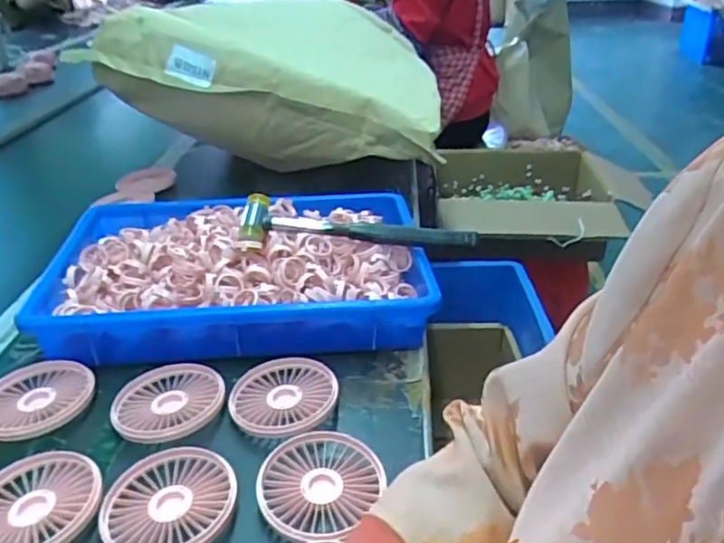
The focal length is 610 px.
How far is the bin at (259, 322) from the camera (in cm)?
63.5
